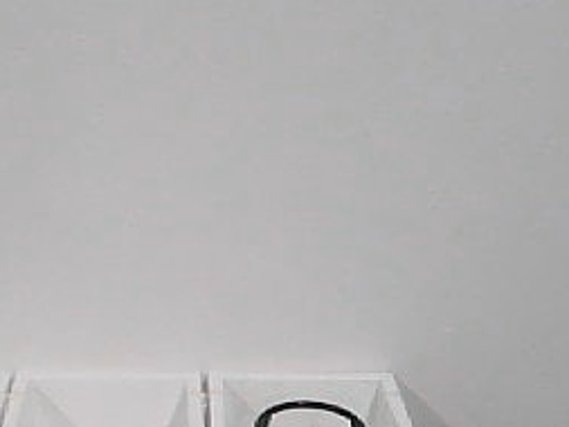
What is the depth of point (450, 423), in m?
0.936
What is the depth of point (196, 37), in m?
0.807
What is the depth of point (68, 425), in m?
0.923
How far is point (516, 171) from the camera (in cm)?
85.0
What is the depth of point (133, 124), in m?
0.833
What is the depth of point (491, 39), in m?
0.811
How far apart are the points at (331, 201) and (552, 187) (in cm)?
17.1
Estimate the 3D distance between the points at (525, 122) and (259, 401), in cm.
29.9
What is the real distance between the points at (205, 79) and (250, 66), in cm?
3.4
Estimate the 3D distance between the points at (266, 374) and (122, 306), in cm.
13.1
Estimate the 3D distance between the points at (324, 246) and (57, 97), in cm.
23.7
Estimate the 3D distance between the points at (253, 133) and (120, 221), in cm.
12.3
